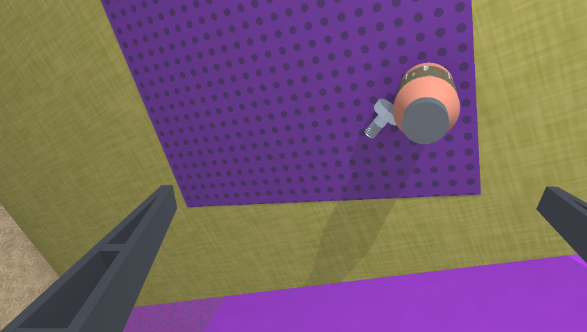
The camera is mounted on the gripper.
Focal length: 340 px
Tell me whether the bolt sits left of the fingers.
=> no
How much further along its pointing direction must the tool tip go to reach the level of the bolt? Roughly is fine.
=> Close to 208 mm.
Am I supposed to move up or down in my camera frame to point at the spot at (x=167, y=19)?
=> Shift up, then it points at the spot at (x=167, y=19).
Is the gripper going to be short of the bottle even after moving 200 mm in the direction it points?
=> no
